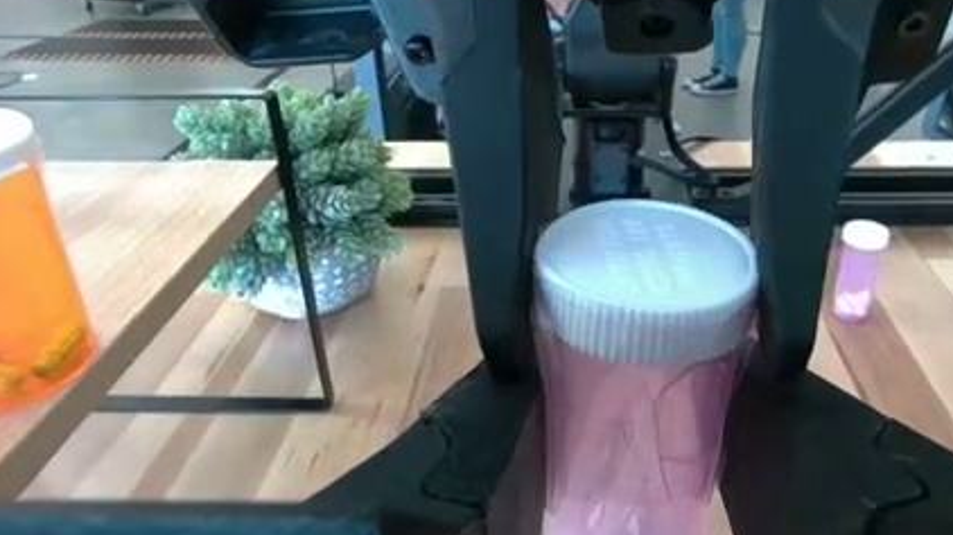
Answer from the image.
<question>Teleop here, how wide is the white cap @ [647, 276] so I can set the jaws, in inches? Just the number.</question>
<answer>1</answer>
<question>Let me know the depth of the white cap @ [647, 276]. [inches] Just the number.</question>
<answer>4</answer>
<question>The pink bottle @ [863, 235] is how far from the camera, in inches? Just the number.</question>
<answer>18</answer>
